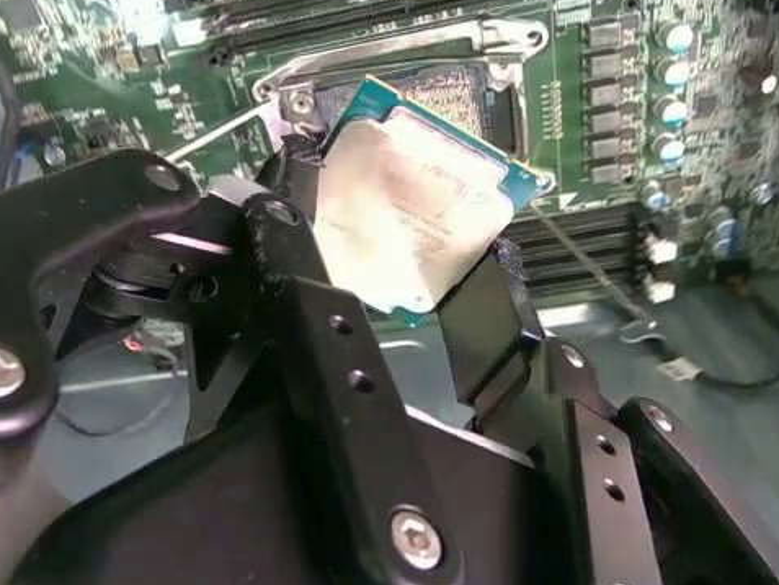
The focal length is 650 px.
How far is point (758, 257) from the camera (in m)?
0.264
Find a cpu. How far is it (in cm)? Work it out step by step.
Location: (409, 208)
Edge pixels: (320, 162), (482, 255)
Size in the image = √((482 - 320)² + (255 - 162)²) = 187 px
Physical size ≈ 4.2 cm
Depth = focal length × physical size / size in the image = 650 × 4.2 / 187 = 14.6 cm
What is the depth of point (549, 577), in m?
0.074
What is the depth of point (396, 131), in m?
0.131
